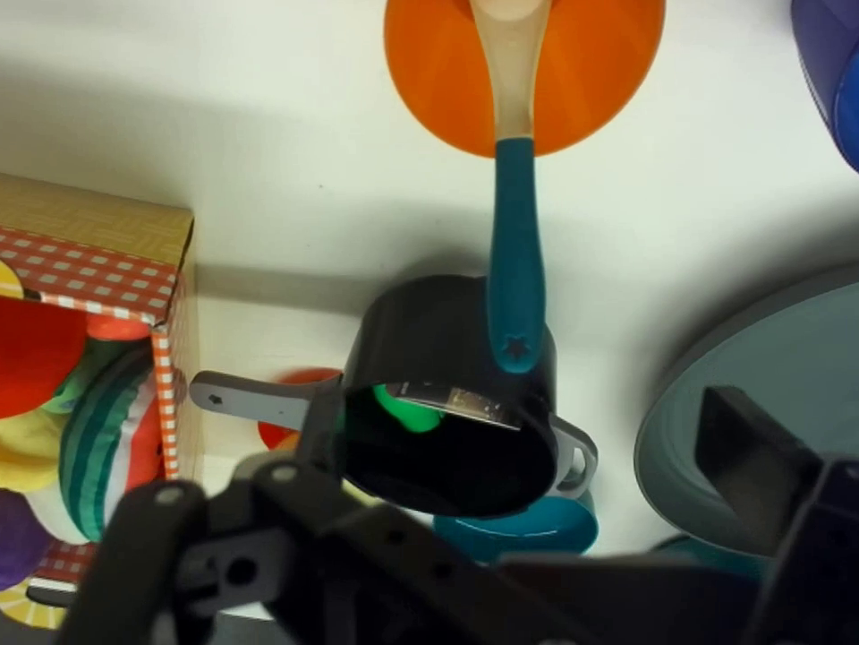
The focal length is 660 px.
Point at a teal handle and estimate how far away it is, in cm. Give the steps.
Position in the image: (516, 250)
Edges: (515, 139), (515, 373)
Size in pixels = 373 − 139 = 234 px
True size ≈ 7.4 cm
Depth = focal length × true size / size in pixels = 660 × 7.4 / 234 = 20.9 cm
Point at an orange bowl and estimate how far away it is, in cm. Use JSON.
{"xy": [435, 90], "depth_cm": 22.1}
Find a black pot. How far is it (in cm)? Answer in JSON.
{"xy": [448, 328], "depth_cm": 30.9}
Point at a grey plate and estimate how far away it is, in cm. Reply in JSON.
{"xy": [828, 376], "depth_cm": 36.9}
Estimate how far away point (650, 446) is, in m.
0.39
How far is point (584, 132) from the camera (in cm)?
20.7
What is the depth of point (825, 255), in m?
0.32
